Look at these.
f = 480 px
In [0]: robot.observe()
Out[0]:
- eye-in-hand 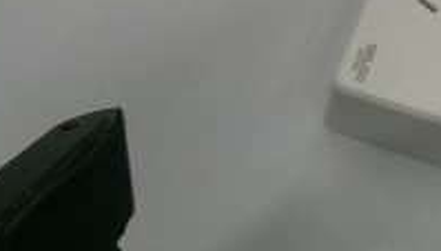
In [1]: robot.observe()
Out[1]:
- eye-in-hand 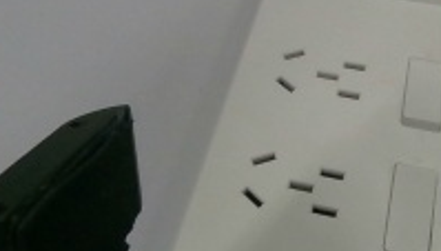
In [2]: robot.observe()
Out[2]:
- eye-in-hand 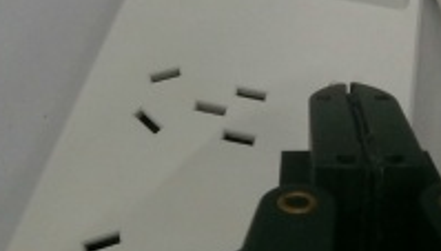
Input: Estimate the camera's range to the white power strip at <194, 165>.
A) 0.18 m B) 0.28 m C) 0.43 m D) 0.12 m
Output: D
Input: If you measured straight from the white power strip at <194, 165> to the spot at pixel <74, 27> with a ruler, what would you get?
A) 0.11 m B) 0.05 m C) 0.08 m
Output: C
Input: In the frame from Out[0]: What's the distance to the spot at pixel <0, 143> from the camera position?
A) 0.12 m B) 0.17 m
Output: B
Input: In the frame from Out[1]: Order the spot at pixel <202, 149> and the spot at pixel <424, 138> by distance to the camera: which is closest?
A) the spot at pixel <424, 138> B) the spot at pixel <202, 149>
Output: A
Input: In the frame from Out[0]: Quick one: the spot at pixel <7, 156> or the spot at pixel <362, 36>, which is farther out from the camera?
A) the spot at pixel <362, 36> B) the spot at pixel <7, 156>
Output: B
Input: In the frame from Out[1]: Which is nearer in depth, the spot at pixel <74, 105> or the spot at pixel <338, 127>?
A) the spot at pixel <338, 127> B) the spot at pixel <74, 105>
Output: A
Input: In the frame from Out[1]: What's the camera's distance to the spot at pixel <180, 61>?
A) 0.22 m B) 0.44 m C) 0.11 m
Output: A
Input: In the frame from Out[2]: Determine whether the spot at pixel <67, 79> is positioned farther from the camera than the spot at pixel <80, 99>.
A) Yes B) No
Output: A
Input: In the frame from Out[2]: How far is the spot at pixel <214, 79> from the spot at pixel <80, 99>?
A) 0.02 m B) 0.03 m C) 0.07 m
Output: B
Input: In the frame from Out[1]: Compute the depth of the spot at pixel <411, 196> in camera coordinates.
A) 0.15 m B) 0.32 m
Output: A
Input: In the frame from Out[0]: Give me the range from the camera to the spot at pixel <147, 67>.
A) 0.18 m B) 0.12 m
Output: A
